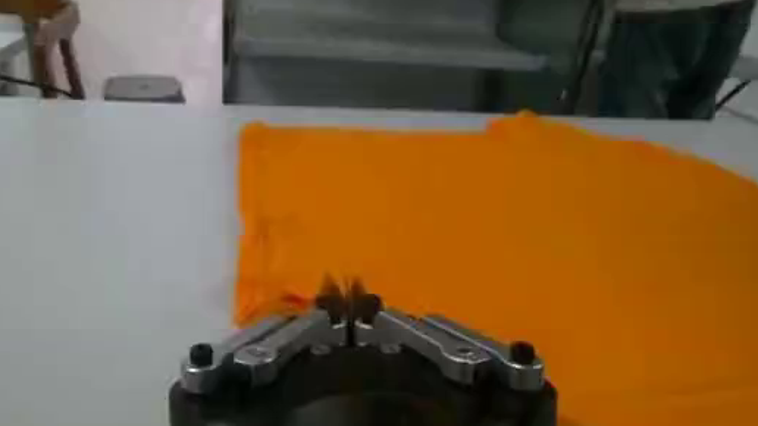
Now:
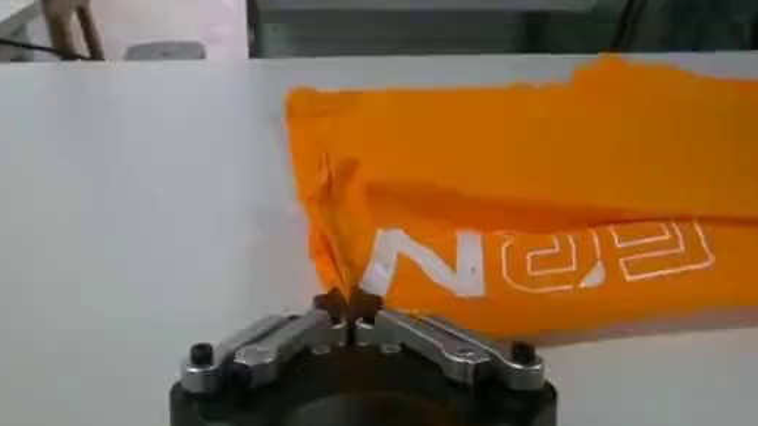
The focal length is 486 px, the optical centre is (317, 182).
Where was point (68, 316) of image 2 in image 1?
[44, 322]
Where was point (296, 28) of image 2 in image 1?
[270, 70]
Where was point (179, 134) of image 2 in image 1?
[149, 171]
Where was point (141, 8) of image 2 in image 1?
[123, 41]
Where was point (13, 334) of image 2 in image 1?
out of view
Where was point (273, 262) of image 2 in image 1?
[220, 284]
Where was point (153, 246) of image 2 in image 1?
[119, 267]
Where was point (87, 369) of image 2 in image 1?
[58, 364]
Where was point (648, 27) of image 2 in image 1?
[590, 88]
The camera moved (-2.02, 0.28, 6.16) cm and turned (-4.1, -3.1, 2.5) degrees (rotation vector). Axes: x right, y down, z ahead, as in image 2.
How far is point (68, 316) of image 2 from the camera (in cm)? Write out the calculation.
Match in image 1: (44, 322)
Lens distortion: small
With the camera's turn undone = (44, 322) rotated by (4.1, 3.1, -2.5) degrees = (87, 292)
Parallax in y = 292 - 316 = -24 px
Pixels from centre = 292 - 182 = 110 px
Depth = (focal length × move down - pixels from centre × move ahead) / parallax = (486 × 0.28 - 110 × 6.16) / (-24) = (136.08 - 677.6) / (-24) = -541.52 / (-24) = 22.6 cm
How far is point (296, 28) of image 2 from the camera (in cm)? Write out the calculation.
Match in image 1: (270, 70)
Lens distortion: small
With the camera's turn undone = (270, 70) rotated by (4.1, 3.1, -2.5) degrees = (290, 35)
Parallax in y = 35 - 28 = 7 px, too small to triangulate
Depth by eye ≈ 156.6 cm
